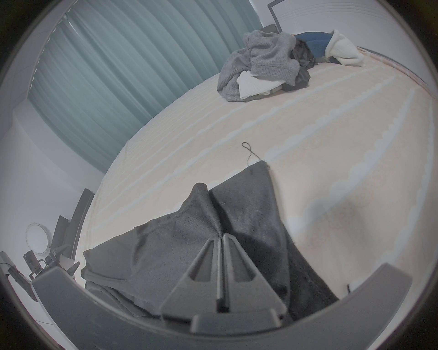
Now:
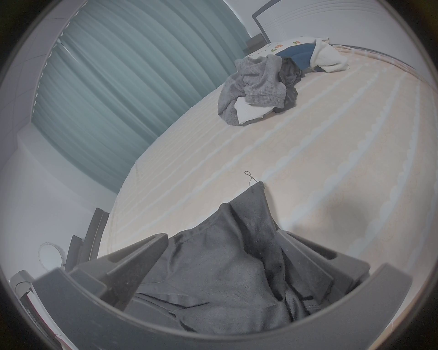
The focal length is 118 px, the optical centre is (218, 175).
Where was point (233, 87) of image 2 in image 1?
[238, 60]
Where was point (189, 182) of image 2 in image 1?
[173, 160]
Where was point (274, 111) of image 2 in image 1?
[282, 89]
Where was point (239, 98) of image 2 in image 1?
[243, 72]
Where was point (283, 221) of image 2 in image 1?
[292, 220]
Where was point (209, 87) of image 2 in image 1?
[213, 71]
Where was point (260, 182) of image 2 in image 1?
[262, 161]
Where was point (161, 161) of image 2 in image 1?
[150, 140]
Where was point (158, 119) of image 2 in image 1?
[156, 101]
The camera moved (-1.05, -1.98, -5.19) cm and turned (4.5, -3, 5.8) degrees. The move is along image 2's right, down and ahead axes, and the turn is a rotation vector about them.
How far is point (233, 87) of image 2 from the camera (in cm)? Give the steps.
In image 1: (238, 60)
Lens distortion: too large to triangulate
Depth by eye: about 29.8 cm
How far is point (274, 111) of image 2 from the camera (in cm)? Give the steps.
In image 1: (282, 89)
Lens distortion: too large to triangulate
Depth by eye: about 25.9 cm
